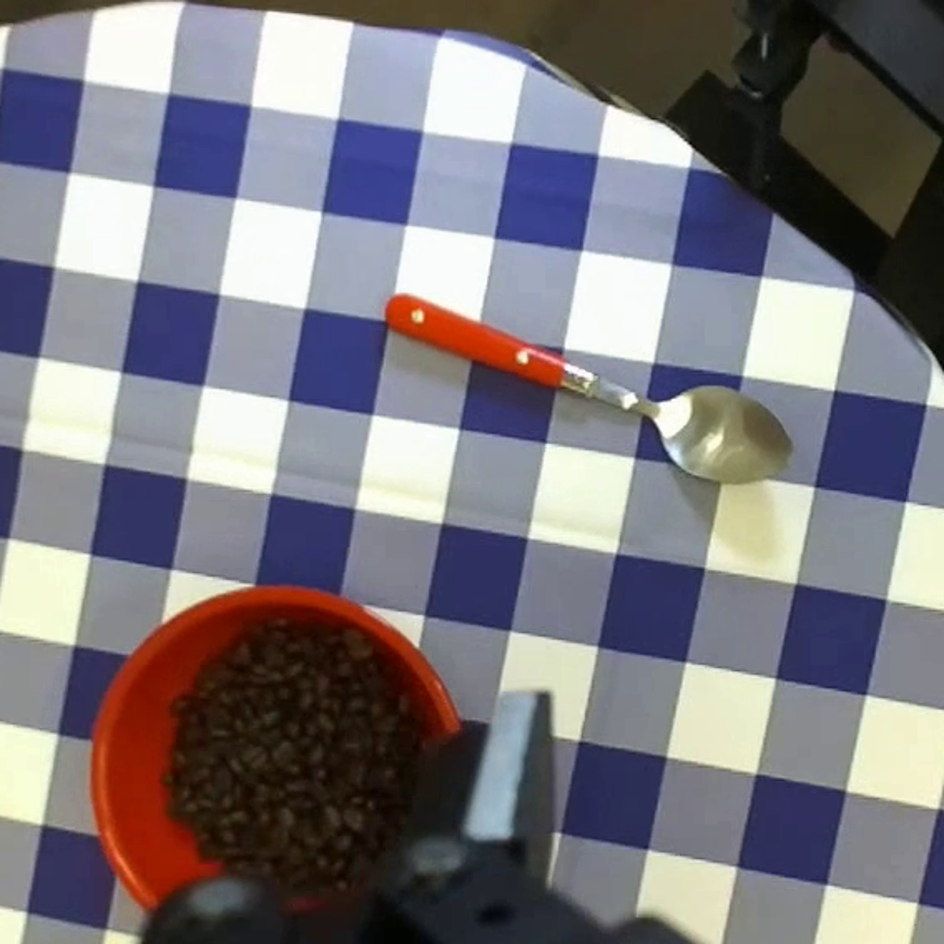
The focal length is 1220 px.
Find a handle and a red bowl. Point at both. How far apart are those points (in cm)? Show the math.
Handle: at (419, 318), depth ≈ 54.5 cm
Red bowl: at (130, 737), depth ≈ 52.3 cm
Difference in the image plane ≈ 22.0 cm
Depth difference = 54.5 − 52.3 = 2.2 cm
Straight-line distance = √(difference in the image plane² + depth difference²) = √(22.0² + 2.2²) = 22.1 cm
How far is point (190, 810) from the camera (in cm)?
54.7
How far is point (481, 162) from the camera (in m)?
0.550
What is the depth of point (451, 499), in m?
0.558
